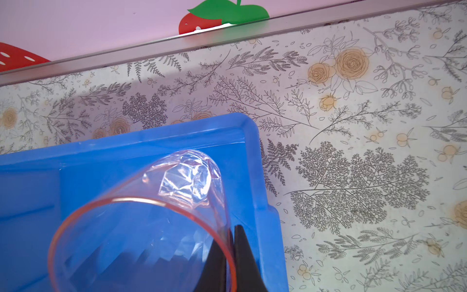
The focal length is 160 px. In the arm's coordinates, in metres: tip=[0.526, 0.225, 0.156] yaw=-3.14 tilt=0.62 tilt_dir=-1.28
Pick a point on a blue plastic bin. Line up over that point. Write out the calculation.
Blue plastic bin: at (51, 178)
Going straight down, the gripper lands at: (248, 193)
Offset right in the image ≈ -0.323 m
Offset up in the image ≈ 0.017 m
Image right, in the arm's axes = (cos(yaw), sin(yaw)) = (cos(-3.14), sin(-3.14)) = (-1.000, -0.002)
Image up, in the arm's axes = (-sin(yaw), cos(yaw)) = (0.002, -1.000)
Move = offset right * image right + offset up * image up = -0.323 * (-1.000, -0.002) + 0.017 * (0.002, -1.000) = (0.323, -0.016) m
New position = tip + move = (0.526, 0.225) + (0.323, -0.016) = (0.849, 0.209) m
Length of the move = sqrt(0.323^2 + (-0.016)^2) = 0.323 m
Lined up before moving (within 0.02 m)? 0.323 >= 0.02, so no
